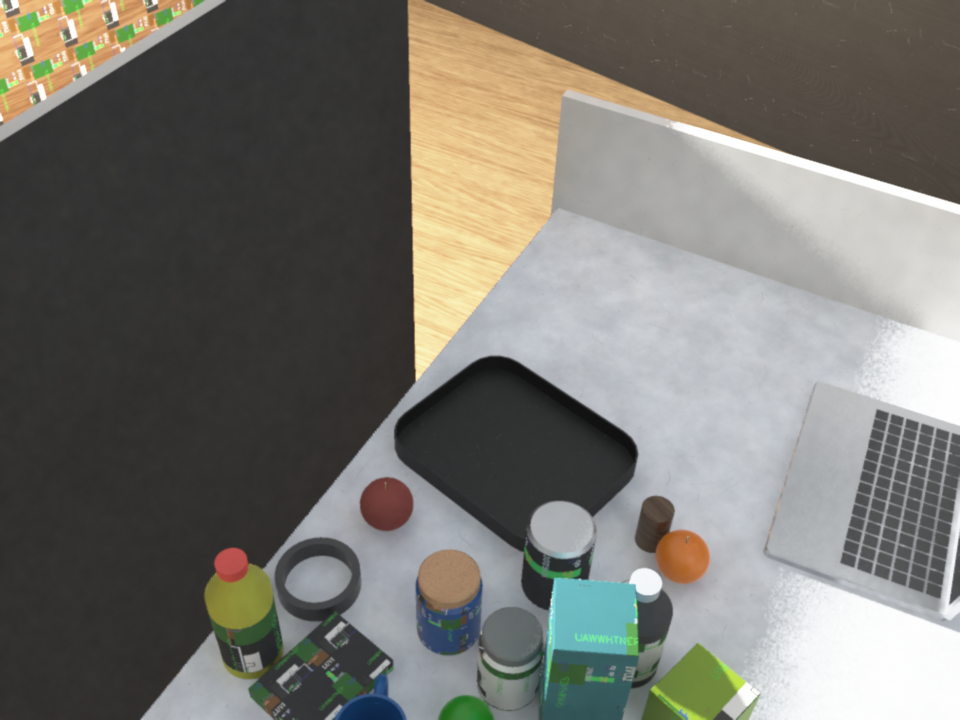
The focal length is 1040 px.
depth to the bottle at (x=243, y=616): 99 centimetres
the box at (x=321, y=673) depth value: 106 centimetres
camera-to-cylinder at (x=653, y=522) distance: 116 centimetres
farther item, the spot at pixel (x=398, y=487) vs the spot at pixel (x=499, y=624): the spot at pixel (x=398, y=487)
